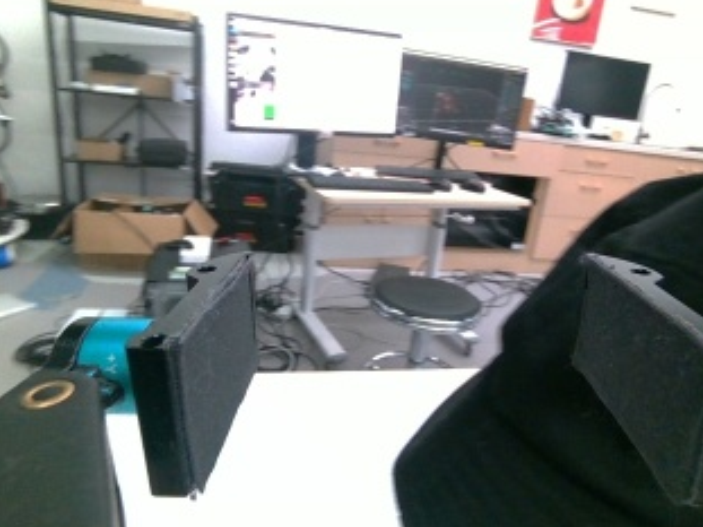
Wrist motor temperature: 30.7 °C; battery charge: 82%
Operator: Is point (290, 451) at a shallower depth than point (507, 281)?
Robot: yes
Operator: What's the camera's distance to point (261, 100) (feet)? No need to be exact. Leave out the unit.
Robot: 6
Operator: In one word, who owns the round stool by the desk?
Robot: Unknown
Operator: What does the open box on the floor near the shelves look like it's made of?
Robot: It looks like it's made of cardboard.
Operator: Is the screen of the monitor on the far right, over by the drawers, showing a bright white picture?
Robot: No, that screen looks dark.
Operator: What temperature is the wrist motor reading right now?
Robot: 30.7 °C
